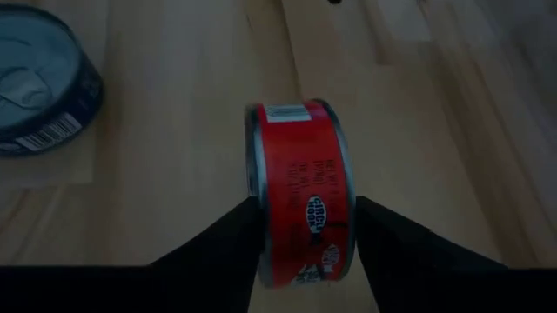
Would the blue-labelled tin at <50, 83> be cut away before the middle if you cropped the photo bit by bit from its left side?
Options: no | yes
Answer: yes
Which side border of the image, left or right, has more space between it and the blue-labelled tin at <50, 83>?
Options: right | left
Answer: right
